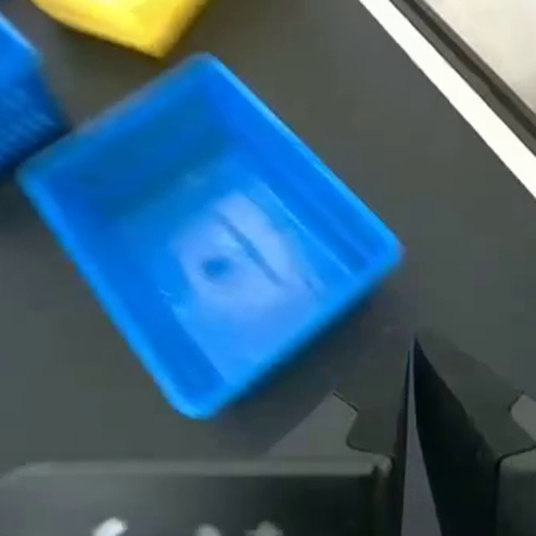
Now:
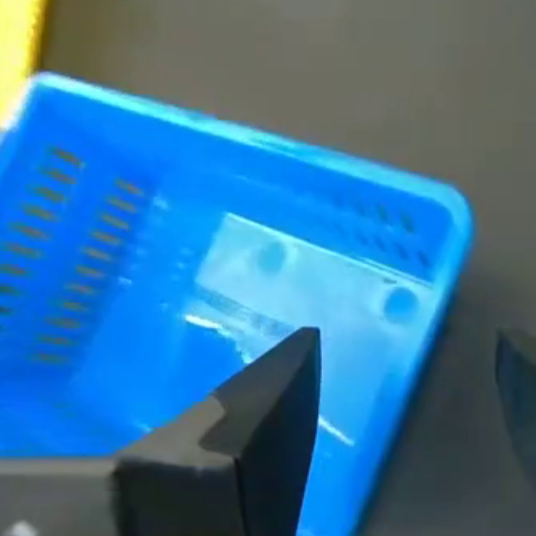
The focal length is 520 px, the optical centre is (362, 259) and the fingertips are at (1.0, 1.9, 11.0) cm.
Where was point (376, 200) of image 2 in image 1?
[355, 223]
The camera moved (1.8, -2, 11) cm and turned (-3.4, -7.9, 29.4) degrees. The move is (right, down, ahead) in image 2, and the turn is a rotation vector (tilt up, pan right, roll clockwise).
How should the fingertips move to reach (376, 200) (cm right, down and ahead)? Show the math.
Same point in image 1: (355, 223)
Lens distortion: small, but the parallax is too slight for a reliable depth
Depth ≈ 12.5 cm
Right of the camera = (x - centre x) * depth / focal length = (376 - 362) * 12.5 / 520 = 0.3 cm
Down from the camera = (y - centre y) * depth / focal length = (200 - 259) * 12.5 / 520 = -1.4 cm
From the fingertips = (right, down, depth) - fingertips = (0.3, -1.4, 12.5) - (1.0, 1.9, 11.0) = (-0.7, -3.3, 1.5) cm
Between the fingers? no
